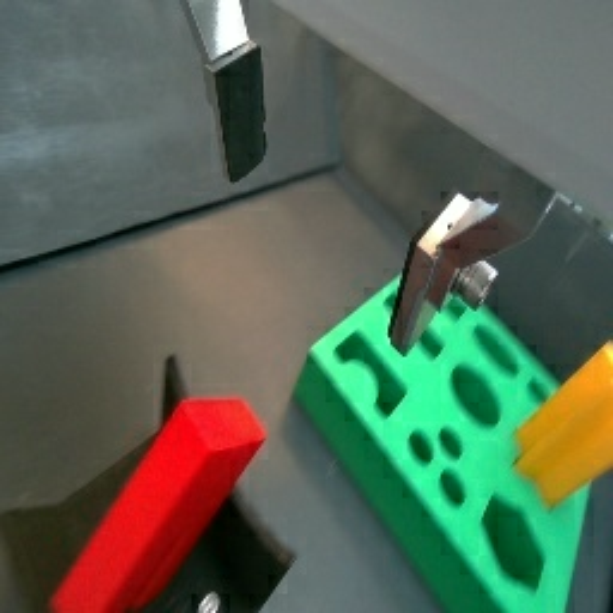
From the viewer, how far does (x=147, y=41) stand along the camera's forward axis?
39.8 centimetres

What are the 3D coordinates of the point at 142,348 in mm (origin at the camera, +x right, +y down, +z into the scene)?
(-135, 27, 321)

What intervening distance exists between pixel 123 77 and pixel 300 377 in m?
0.291

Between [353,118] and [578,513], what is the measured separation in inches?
18.81

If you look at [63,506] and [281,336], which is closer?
[63,506]

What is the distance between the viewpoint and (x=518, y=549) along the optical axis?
30.1 centimetres

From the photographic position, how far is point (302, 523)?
11.33 inches

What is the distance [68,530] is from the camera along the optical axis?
9.04 inches

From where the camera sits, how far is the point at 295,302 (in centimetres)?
41.4

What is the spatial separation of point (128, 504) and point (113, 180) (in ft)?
0.913

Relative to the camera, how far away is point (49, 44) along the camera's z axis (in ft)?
1.105

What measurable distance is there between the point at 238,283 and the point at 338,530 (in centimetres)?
20.8

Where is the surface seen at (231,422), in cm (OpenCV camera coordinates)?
(-3.6, 4.5, 19.4)

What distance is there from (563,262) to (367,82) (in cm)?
33.1

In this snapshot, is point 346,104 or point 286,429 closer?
point 286,429

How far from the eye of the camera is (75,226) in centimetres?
34.7

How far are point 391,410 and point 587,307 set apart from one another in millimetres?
294

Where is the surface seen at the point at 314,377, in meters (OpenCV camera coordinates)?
(0.013, 0.046, 0.321)

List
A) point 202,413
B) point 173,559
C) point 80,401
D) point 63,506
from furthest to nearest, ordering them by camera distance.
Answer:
point 80,401 > point 63,506 > point 173,559 > point 202,413

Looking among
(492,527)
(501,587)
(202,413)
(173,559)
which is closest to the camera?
(202,413)

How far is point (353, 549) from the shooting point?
0.289 meters

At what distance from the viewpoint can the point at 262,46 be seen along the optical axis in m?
0.506

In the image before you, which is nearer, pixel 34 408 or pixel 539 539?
pixel 34 408
